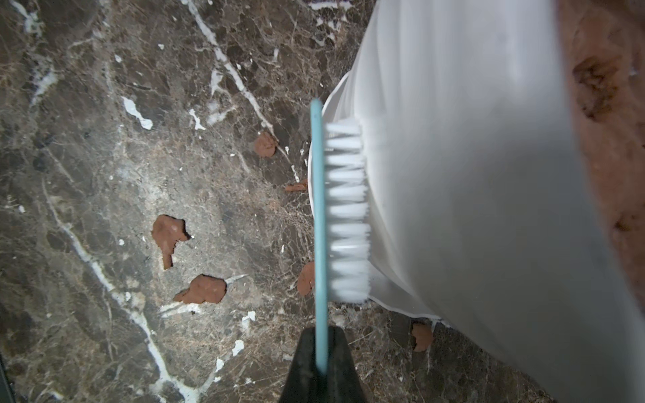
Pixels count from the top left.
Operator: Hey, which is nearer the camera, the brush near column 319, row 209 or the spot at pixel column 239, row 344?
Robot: The brush near column 319, row 209 is the nearer one.
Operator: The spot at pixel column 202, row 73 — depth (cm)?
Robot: Estimated at 19.0 centimeters.
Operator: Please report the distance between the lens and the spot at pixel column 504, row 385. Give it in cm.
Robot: About 21.7 centimeters.
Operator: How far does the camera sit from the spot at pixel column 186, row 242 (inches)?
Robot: The depth is 7.3 inches.
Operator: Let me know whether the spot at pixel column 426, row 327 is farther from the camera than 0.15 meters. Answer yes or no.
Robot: Yes
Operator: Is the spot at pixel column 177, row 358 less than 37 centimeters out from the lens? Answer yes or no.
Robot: Yes
